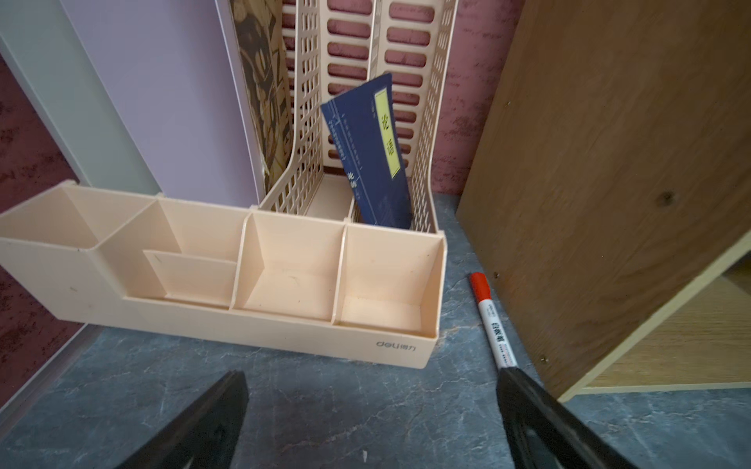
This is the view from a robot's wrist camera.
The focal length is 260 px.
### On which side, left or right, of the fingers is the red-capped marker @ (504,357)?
Right

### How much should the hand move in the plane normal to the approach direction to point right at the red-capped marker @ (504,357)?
Right by 12 cm, then down by 11 cm

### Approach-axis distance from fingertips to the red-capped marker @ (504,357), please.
10 cm

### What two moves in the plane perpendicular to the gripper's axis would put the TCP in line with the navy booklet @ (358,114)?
Left by 1 cm, then up by 7 cm

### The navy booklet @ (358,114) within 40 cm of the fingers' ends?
Yes

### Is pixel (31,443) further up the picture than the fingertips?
No

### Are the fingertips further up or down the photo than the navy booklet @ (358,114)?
Down

